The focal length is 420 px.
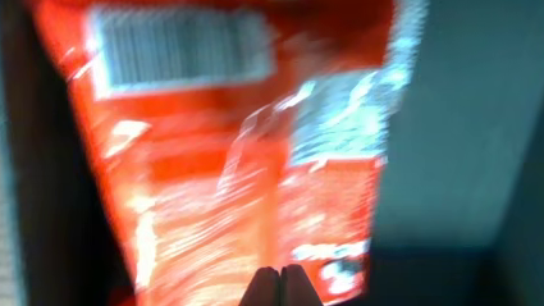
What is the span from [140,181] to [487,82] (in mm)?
151

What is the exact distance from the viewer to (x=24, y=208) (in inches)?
4.27

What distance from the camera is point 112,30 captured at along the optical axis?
0.349ft

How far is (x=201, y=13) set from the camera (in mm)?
114

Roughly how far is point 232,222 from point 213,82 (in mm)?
48

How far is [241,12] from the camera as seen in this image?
0.386 feet

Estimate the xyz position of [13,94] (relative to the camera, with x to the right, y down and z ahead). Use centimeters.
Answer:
(-6.1, -1.4, 9.7)

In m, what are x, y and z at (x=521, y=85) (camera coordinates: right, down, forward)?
(0.111, -0.030, 0.183)

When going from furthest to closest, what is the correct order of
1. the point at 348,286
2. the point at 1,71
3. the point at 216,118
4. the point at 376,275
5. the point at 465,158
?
the point at 376,275, the point at 465,158, the point at 348,286, the point at 216,118, the point at 1,71

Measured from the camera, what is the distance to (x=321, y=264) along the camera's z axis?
158mm

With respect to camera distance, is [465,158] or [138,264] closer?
[138,264]

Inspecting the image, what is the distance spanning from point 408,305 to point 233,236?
0.425ft

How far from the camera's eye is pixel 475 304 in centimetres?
22.1

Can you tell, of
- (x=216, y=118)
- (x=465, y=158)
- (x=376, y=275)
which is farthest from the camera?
(x=376, y=275)

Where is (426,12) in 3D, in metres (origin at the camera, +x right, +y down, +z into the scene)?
(0.063, -0.058, 0.168)

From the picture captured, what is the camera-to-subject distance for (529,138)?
0.633 feet

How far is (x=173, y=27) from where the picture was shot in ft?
0.366

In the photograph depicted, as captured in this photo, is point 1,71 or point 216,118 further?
point 216,118

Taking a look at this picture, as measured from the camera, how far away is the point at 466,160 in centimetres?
19.5

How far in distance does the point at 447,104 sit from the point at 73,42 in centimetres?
15.0

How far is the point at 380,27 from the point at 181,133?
0.236ft

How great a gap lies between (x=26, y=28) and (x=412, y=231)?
0.182 meters

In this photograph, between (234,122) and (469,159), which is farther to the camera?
(469,159)
